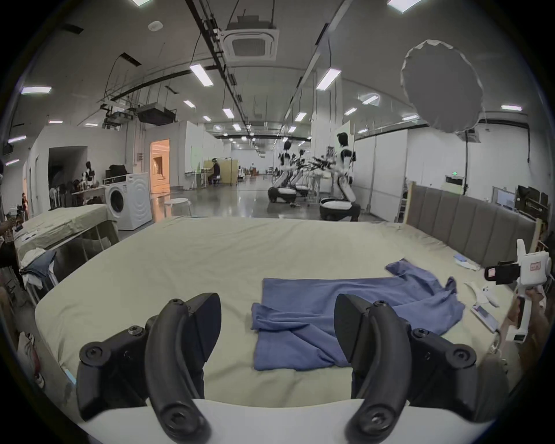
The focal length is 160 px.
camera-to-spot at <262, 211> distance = 3.44 m
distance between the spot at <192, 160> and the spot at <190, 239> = 7.43 m
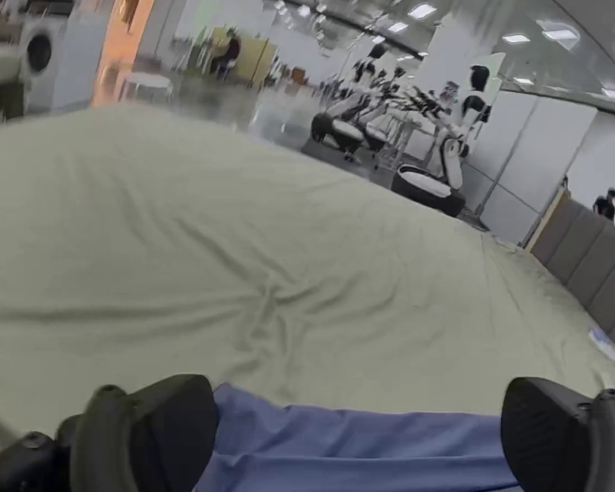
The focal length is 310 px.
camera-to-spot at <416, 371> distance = 0.38 m
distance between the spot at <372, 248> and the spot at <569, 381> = 0.52 m
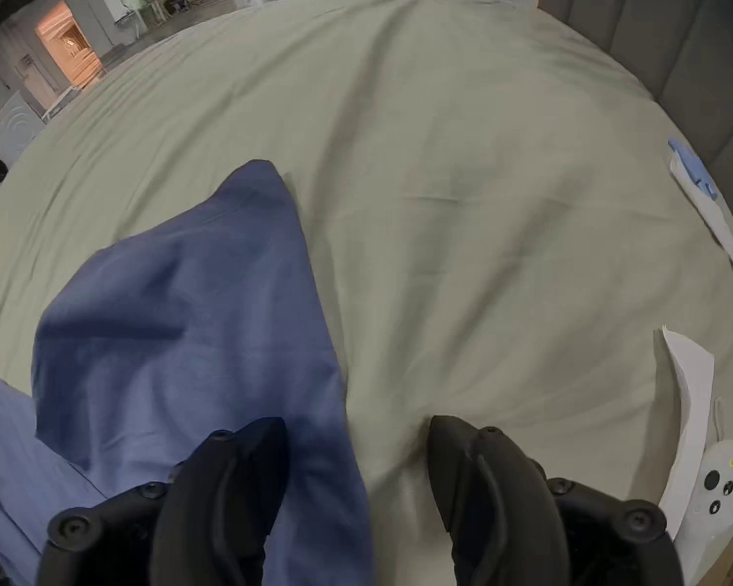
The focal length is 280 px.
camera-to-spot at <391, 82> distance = 0.15 m
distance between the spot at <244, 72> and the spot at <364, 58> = 0.10 m
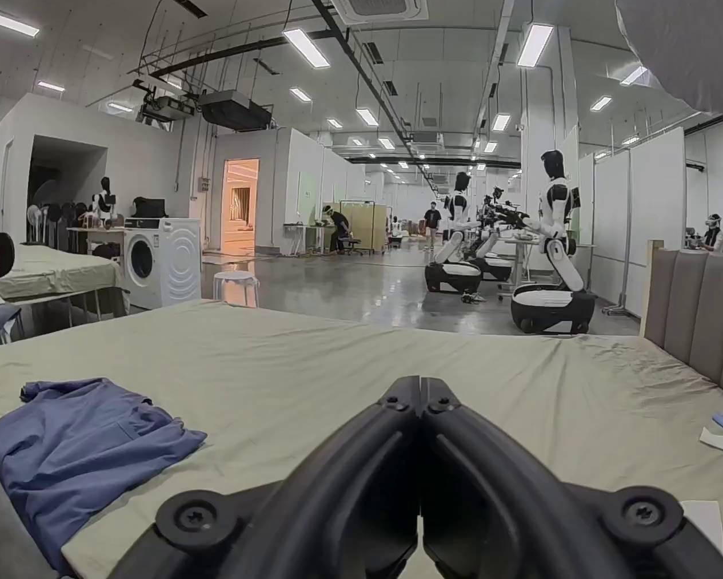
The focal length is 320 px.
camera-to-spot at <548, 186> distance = 2.28 m
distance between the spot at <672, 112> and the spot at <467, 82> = 6.03 m
